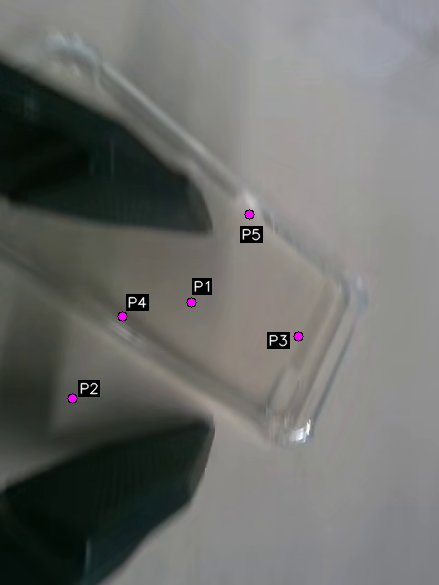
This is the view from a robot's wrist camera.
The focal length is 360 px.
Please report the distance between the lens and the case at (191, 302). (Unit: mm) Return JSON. {"value_mm": 101}
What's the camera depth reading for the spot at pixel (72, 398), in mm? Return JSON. {"value_mm": 86}
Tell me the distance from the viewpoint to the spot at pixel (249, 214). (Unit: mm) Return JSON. {"value_mm": 111}
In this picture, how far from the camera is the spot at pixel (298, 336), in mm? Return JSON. {"value_mm": 114}
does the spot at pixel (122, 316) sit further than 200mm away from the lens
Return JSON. {"value": false}
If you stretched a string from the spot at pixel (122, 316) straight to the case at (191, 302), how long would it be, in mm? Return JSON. {"value_mm": 19}
